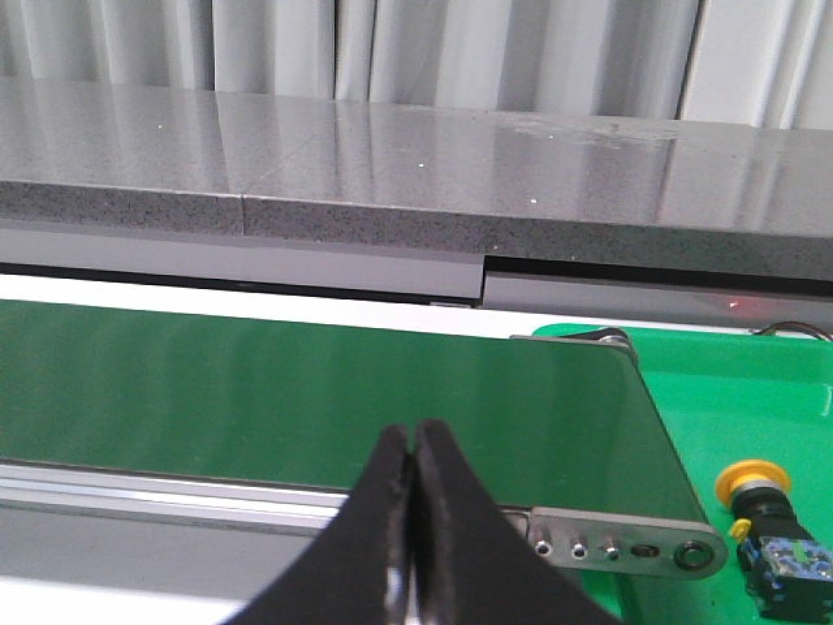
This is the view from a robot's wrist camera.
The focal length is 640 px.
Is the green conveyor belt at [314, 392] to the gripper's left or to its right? left
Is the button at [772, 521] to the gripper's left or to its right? right
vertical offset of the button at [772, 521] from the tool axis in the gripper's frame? 14.9 centimetres down
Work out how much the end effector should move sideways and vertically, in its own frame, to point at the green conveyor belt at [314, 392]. 5.7 centimetres left, 9.7 centimetres down
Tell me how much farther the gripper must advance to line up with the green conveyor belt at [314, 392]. 20.5 centimetres
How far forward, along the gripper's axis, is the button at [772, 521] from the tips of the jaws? 16.9 centimetres
